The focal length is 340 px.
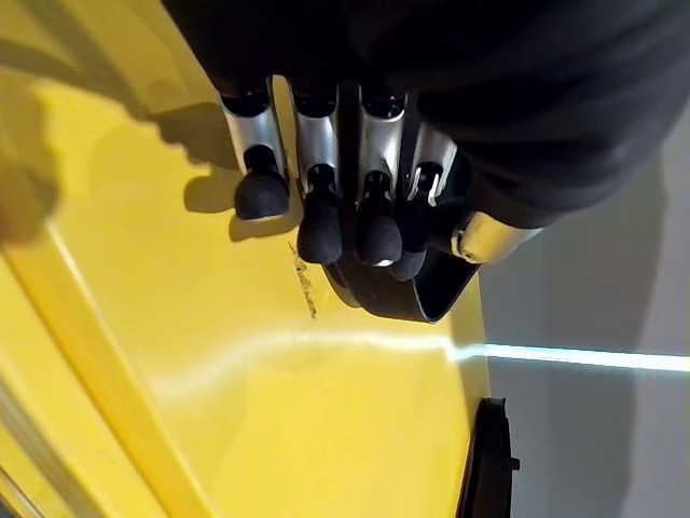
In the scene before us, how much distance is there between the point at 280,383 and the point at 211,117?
0.115 m

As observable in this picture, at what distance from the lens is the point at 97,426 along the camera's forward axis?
0.314 ft

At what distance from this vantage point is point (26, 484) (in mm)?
83

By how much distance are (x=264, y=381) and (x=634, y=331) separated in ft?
2.775

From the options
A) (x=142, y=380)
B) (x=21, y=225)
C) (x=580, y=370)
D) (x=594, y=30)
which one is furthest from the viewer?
(x=580, y=370)

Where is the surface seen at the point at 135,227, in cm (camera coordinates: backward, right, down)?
(-10.4, -6.8, -1.5)

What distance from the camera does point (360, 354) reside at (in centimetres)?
21.3

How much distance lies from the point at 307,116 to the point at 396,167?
0.107 ft

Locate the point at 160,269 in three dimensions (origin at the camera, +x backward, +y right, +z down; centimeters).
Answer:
(-11.0, -6.3, -0.2)

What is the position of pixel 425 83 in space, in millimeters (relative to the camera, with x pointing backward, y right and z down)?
(-61, 13, -35)

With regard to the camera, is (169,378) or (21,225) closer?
(21,225)

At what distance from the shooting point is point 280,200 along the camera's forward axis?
107mm

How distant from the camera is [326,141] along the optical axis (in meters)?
0.107

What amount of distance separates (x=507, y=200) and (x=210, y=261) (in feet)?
0.335

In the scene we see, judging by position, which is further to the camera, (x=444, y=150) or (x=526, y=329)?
(x=526, y=329)

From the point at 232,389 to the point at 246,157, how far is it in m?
0.087

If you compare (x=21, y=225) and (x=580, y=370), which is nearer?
(x=21, y=225)

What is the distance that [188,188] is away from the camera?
12.0cm

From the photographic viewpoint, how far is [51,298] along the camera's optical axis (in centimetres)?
8.9

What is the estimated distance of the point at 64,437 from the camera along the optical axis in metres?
0.089

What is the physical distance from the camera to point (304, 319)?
16.8cm

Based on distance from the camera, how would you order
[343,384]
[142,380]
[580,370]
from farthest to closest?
[580,370] > [343,384] > [142,380]

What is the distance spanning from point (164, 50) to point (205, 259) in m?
0.073
